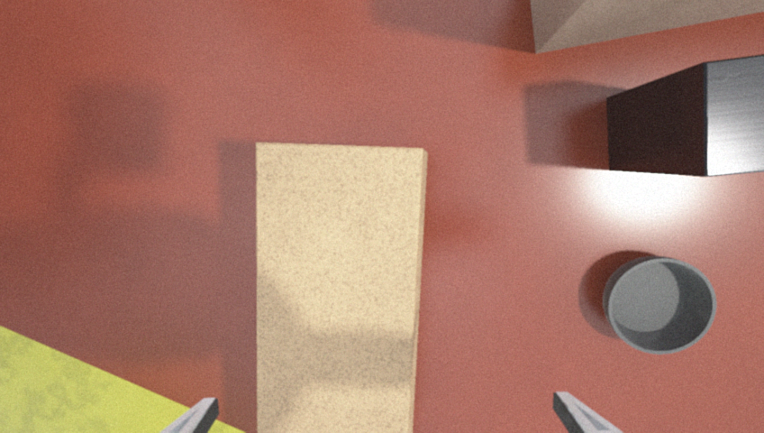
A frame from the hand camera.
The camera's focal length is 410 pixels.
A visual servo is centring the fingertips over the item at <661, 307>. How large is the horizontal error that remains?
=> about 0.13 meters
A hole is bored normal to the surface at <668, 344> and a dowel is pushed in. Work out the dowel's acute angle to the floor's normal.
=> about 85°
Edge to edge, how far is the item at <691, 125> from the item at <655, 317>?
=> about 0.05 meters
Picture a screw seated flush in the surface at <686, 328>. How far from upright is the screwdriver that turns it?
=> about 78°
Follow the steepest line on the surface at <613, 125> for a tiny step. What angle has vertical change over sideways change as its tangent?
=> about 90°
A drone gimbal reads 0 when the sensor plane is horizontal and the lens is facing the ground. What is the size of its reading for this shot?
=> about 11°
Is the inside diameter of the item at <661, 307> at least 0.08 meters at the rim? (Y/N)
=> N
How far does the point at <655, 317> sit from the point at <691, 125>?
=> about 0.13 meters
